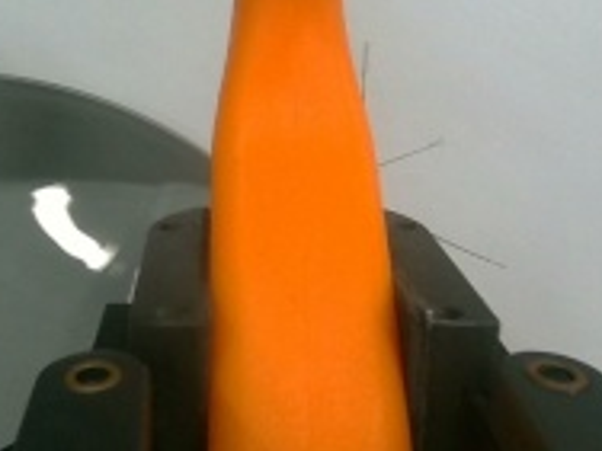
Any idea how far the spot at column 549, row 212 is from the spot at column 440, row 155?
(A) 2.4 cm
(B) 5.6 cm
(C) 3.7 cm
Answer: C
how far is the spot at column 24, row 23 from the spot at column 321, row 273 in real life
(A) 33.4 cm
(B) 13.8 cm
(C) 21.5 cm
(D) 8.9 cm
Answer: C
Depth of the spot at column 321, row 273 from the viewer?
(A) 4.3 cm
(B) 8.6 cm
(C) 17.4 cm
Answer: B
